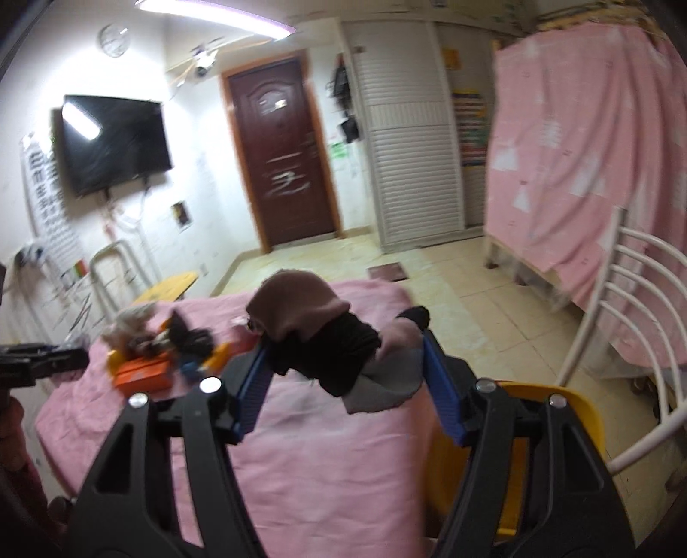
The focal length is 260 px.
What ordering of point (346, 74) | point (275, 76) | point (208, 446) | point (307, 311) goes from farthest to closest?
point (275, 76) → point (346, 74) → point (307, 311) → point (208, 446)

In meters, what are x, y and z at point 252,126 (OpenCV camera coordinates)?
(-0.954, -1.436, 2.235)

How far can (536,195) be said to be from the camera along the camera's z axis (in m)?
1.071

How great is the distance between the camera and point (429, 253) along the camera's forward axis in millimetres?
2090

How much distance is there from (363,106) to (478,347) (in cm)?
175.4

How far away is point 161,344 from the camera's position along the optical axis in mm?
264

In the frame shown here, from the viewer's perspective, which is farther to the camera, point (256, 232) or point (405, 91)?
point (256, 232)

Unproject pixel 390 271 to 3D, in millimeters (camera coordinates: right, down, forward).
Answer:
(317, 7, 1941)

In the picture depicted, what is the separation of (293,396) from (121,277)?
134.7 centimetres

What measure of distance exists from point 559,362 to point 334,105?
260.7cm

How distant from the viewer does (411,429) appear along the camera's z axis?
176 millimetres

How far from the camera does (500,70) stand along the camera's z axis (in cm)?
109.8

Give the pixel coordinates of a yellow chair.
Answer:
[588,418]

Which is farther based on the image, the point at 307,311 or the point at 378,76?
the point at 378,76

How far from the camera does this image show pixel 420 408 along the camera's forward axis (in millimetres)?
206

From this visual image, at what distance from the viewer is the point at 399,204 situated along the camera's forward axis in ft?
6.722

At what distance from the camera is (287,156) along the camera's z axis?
2.415 m

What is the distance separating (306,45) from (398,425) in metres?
2.797
